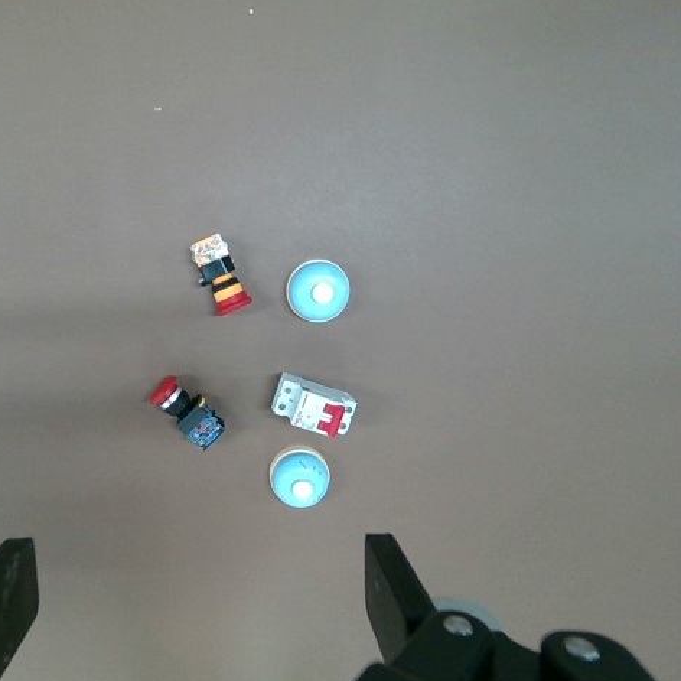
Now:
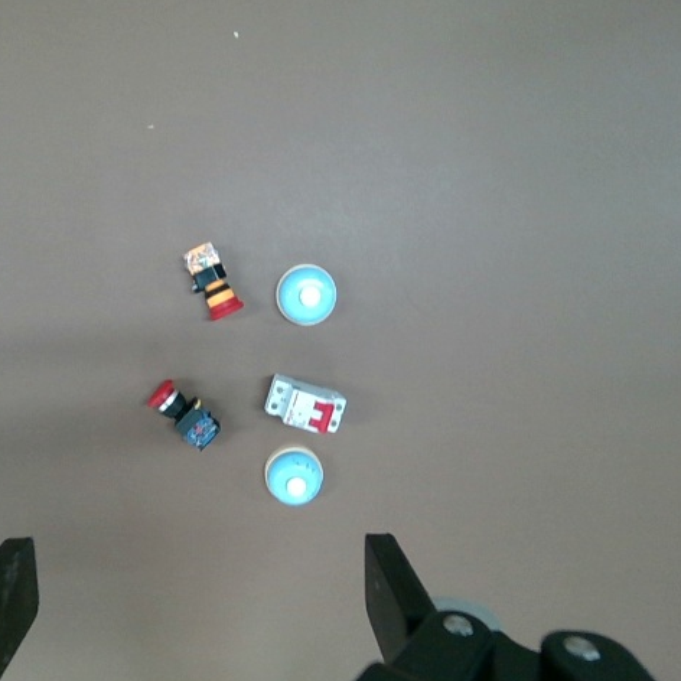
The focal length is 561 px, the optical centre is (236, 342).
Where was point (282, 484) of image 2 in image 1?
[287, 486]
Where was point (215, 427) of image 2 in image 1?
[220, 427]
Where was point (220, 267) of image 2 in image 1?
[228, 260]
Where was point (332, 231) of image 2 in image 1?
[347, 224]
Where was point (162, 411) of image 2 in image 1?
[164, 409]
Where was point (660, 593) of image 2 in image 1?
[670, 604]
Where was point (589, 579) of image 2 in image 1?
[598, 588]
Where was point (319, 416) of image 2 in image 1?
[329, 418]
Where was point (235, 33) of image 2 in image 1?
[251, 10]
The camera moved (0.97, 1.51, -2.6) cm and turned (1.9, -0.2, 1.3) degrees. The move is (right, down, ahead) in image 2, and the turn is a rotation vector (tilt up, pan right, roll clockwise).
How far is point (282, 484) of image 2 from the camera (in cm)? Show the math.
In image 1: (287, 486)
Lens distortion: small
Without the rotation = (287, 486) rotated by (-1.9, 0.2, -1.3) degrees = (293, 505)
Shift in y = 505 − 484 = 21 px
Pixels from centre = 505 − 342 = 163 px
Depth = (focal length × move down − pixels from centre × move ahead) / shift = (561 × 1.51 − 163 × (-2.6)) / 21 = (847.11 − (-423.8)) / 21 = 1270.91 / 21 = 60.5 cm
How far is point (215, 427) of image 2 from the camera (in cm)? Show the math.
In image 1: (220, 427)
Lens distortion: small
Without the rotation = (220, 427) rotated by (-1.9, 0.2, -1.3) degrees = (224, 446)
Shift in y = 446 − 427 = 19 px
Pixels from centre = 446 − 342 = 104 px
Depth = (focal length × move down − pixels from centre × move ahead) / shift = (561 × 1.51 − 104 × (-2.6)) / 19 = (847.11 − (-270.4)) / 19 = 1117.51 / 19 = 58.8 cm
